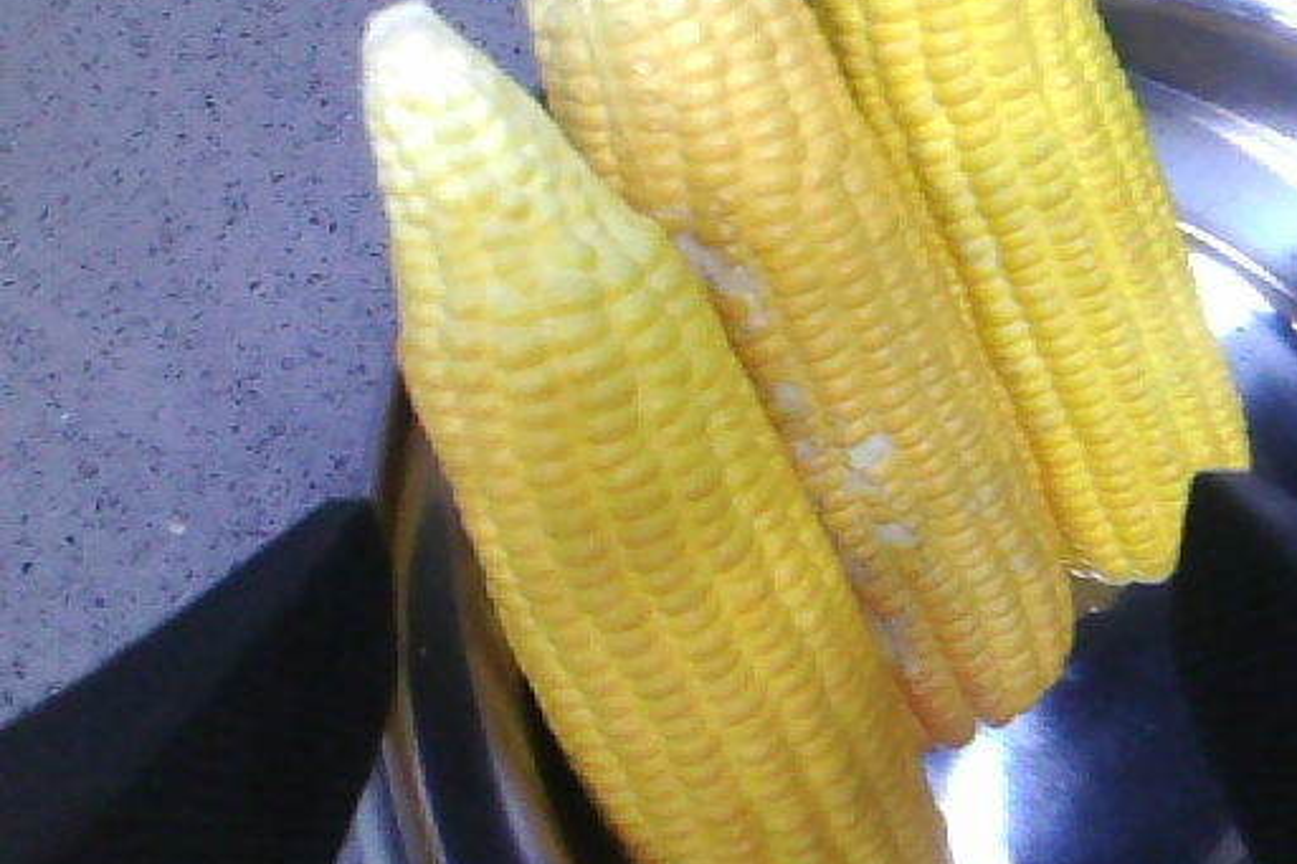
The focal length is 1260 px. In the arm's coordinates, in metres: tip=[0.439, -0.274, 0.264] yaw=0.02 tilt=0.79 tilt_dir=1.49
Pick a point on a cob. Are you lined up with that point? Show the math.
Cob: at (713, 680)
Spot straight below the gripper: (735, 629)
Offset right in the picture ≈ -0.002 m
Offset up in the picture ≈ -0.006 m
Picture right, in the arm's axes = (cos(yaw), sin(yaw)) = (cos(0.02), sin(0.02)) = (1.000, 0.020)
Picture up, in the arm's axes = (-sin(yaw), cos(yaw)) = (-0.020, 1.000)
Move = offset right × picture right + offset up × picture up = -0.002 × (1.000, 0.020) + (-0.006) × (-0.020, 1.000) = (-0.002, -0.006) m
Target = tip + move = (0.439, -0.274) + (-0.002, -0.006) = (0.437, -0.280) m
Length of the move = √((-0.002)² + (-0.006)²) = 0.006 m
Lined up (within 0.02 m)? 0.006 < 0.02, so yes
